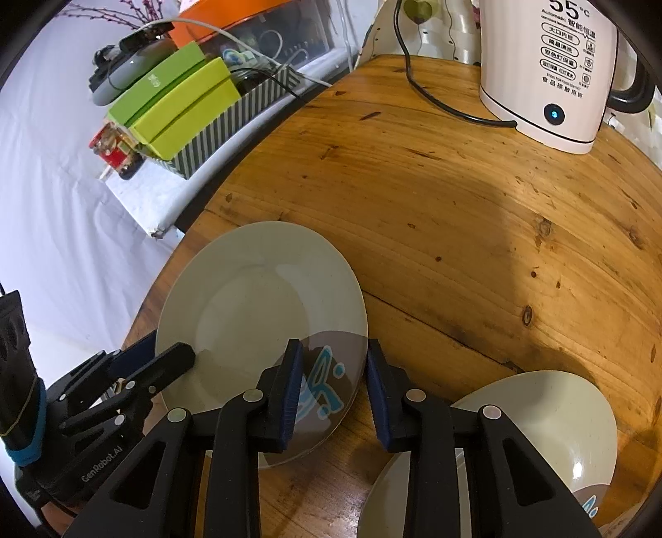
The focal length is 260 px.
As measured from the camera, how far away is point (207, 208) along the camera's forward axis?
219 millimetres

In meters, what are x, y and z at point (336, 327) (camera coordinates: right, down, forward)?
(0.003, 0.022, 0.121)

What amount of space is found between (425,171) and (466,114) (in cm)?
8.7

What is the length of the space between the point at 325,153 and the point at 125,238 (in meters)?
0.943

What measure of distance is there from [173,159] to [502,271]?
331mm

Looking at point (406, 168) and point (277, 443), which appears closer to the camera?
point (277, 443)

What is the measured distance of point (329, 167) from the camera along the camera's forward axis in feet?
0.621

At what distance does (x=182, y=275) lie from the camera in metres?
0.164

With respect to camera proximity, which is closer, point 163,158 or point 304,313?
point 304,313

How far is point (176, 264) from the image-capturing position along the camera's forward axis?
0.202m

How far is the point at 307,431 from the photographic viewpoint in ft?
0.333

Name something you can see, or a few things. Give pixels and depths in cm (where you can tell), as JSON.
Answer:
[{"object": "grey-green plate", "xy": [248, 298], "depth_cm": 15.3}, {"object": "white electric kettle", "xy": [550, 61]}]

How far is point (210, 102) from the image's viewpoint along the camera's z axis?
25.1 cm

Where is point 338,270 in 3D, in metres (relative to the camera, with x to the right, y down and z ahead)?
(0.004, -0.005, 0.128)

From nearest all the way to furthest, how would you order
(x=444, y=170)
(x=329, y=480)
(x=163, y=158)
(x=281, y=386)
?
(x=281, y=386) → (x=329, y=480) → (x=444, y=170) → (x=163, y=158)

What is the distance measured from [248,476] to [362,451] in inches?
3.27

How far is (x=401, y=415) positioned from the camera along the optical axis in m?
0.069

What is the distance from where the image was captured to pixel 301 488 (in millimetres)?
105
